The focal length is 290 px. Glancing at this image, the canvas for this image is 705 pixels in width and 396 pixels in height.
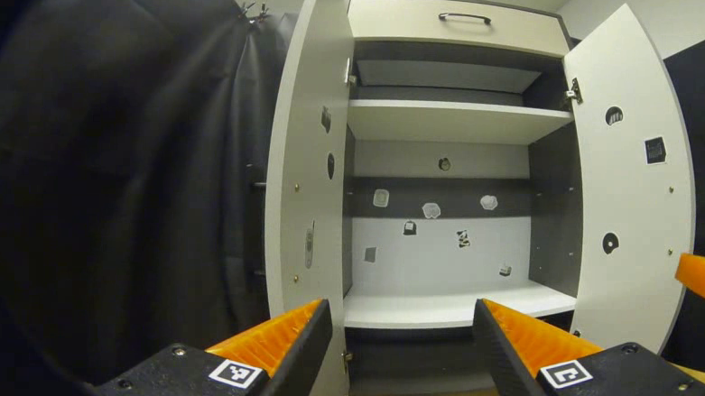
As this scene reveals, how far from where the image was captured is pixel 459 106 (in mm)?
496

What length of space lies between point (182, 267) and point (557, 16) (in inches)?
47.33

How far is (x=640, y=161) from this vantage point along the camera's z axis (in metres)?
0.258

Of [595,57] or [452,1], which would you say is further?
[452,1]

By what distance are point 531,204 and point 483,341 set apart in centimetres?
70.1

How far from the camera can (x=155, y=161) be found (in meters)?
0.564

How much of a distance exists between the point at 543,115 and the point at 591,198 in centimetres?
21.6

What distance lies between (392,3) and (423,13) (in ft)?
0.270

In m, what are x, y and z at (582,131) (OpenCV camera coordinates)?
(0.439, -0.142, 0.412)

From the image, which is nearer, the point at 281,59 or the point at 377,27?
the point at 377,27

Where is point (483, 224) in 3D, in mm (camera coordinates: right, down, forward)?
(340, 83, 700)

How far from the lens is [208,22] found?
0.636m

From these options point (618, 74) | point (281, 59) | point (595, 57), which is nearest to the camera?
point (618, 74)

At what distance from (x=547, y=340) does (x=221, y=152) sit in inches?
34.95

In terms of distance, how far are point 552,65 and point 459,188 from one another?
43.7 centimetres

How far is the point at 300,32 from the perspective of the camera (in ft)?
0.819

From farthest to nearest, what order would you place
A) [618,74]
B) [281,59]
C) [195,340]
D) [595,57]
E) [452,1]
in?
1. [281,59]
2. [195,340]
3. [452,1]
4. [595,57]
5. [618,74]

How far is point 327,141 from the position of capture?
0.374m

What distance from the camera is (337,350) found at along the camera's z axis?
39.2 centimetres

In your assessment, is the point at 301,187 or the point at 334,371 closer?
the point at 301,187

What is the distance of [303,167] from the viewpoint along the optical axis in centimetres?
28.9

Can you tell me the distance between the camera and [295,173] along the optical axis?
0.871 ft

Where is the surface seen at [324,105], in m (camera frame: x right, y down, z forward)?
(-0.039, -0.131, 0.349)
